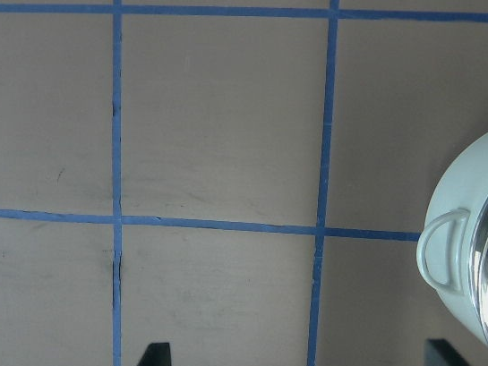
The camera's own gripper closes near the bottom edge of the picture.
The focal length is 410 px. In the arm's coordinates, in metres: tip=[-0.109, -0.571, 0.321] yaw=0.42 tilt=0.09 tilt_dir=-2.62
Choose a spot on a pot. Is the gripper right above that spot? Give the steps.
Pot: pixel (452, 245)
Spot straight below the gripper: (297, 220)
Offset right in the image ≈ 0.131 m
Offset up in the image ≈ -0.003 m
Image right, in the arm's axes = (cos(yaw), sin(yaw)) = (cos(0.42), sin(0.42)) = (0.913, 0.408)
Image up, in the arm's axes = (-sin(yaw), cos(yaw)) = (-0.408, 0.913)
Move = offset right · image right + offset up · image up = 0.131 · (0.913, 0.408) + (-0.003) · (-0.408, 0.913) = (0.121, 0.051) m
New position = tip + move = (-0.109, -0.571) + (0.121, 0.051) = (0.012, -0.520) m
Length of the move = √(0.121² + 0.051²) = 0.131 m
Lined up (within 0.02 m)? 0.131 ≥ 0.02, so no
